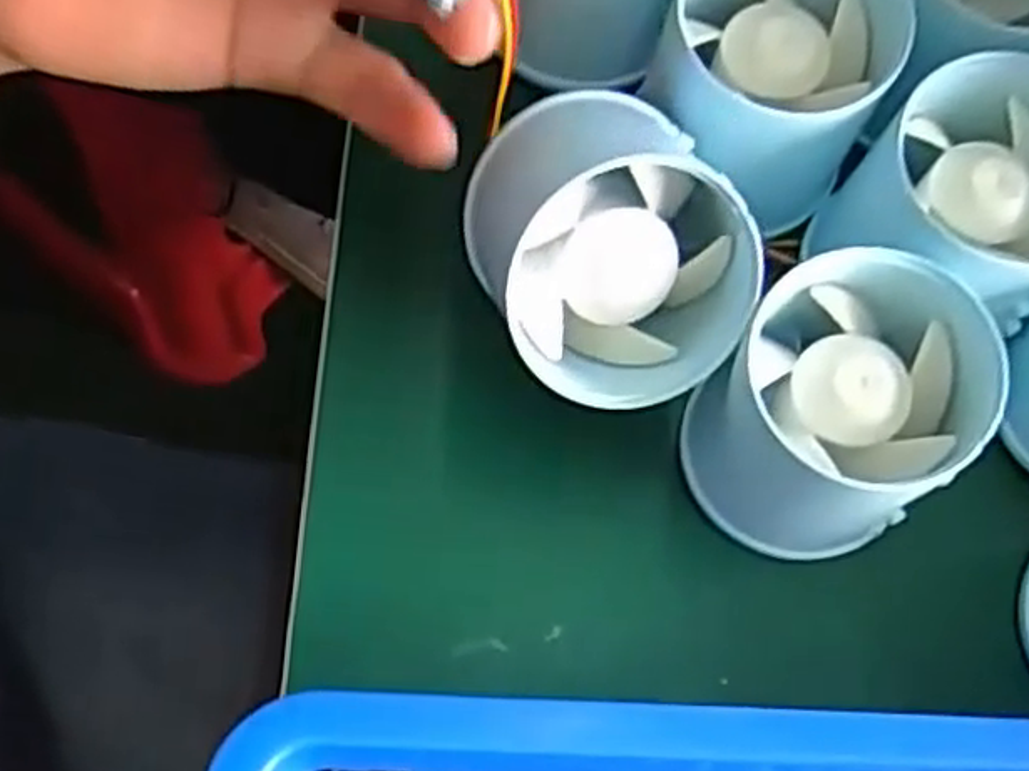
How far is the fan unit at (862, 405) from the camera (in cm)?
24.1
